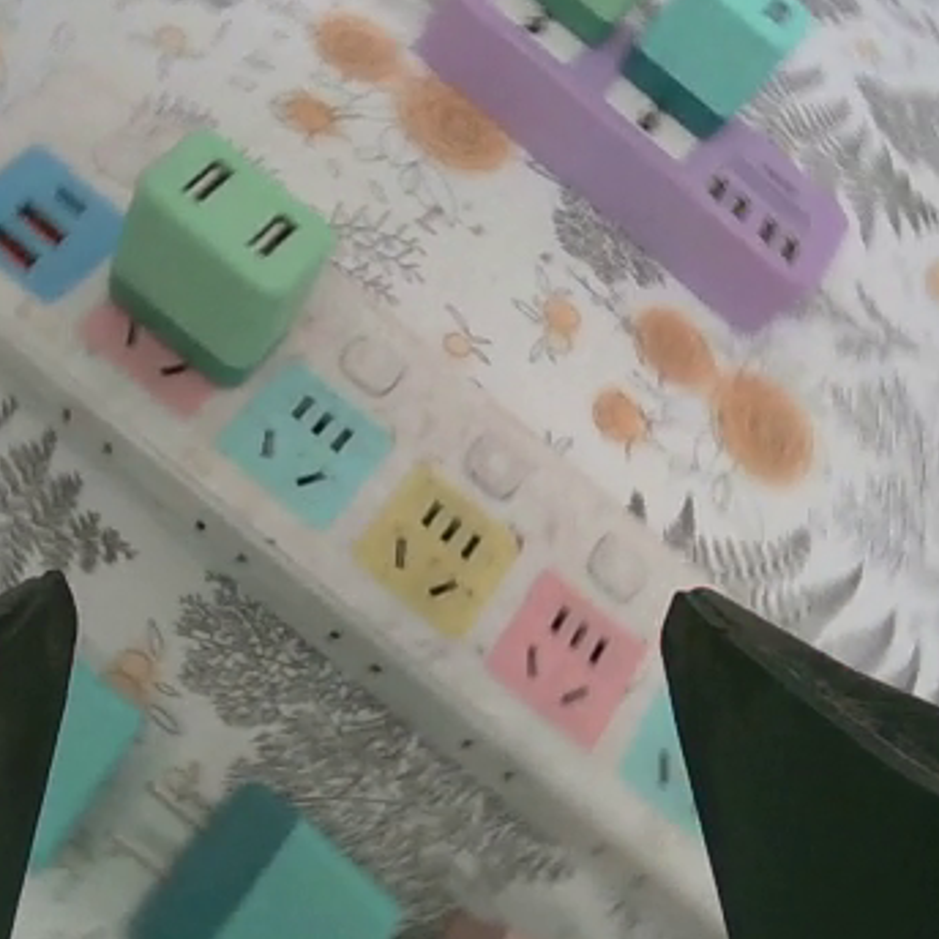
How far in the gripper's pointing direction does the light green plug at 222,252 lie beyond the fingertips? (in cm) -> ~9.7 cm
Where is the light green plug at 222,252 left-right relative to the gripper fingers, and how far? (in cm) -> left: 3.2 cm
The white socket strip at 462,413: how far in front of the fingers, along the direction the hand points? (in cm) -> ~11.4 cm
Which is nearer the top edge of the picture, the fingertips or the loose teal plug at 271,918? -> the fingertips
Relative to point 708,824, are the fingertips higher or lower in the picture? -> higher
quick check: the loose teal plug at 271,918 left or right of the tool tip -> left
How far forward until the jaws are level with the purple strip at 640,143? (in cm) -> ~22.9 cm
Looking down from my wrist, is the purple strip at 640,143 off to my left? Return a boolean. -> false
